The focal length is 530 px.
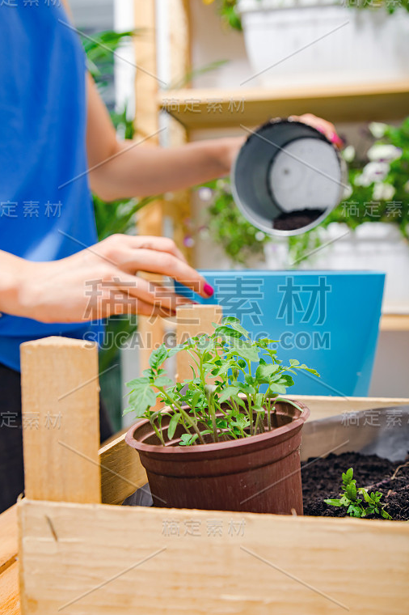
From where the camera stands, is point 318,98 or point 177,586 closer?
point 177,586

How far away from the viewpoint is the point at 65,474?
332 mm

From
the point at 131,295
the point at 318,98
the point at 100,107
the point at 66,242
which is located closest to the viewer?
the point at 131,295

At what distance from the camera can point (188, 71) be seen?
172 cm

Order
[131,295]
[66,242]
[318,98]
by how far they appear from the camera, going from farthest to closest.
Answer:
[318,98], [66,242], [131,295]

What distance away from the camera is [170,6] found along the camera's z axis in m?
1.66

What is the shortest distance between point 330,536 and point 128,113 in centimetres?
173

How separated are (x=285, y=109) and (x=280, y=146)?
81 cm

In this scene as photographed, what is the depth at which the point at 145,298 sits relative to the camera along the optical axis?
58 cm

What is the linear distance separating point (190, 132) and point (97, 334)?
1125 millimetres

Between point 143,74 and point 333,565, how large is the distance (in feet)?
4.80

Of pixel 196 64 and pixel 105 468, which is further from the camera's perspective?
pixel 196 64

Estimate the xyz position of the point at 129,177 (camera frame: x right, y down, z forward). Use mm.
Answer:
(-156, -270, 1100)

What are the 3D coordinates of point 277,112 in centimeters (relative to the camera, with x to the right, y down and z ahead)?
(22, -58, 158)

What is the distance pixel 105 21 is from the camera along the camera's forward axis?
2.06 metres

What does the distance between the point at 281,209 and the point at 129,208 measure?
884mm

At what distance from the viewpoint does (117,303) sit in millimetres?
589

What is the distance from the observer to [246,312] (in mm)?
555

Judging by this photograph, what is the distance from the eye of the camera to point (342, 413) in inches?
21.4

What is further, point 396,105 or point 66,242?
point 396,105

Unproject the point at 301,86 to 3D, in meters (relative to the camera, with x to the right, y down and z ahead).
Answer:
(0.26, -0.59, 1.43)

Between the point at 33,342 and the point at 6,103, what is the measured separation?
576mm

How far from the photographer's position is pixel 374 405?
54cm
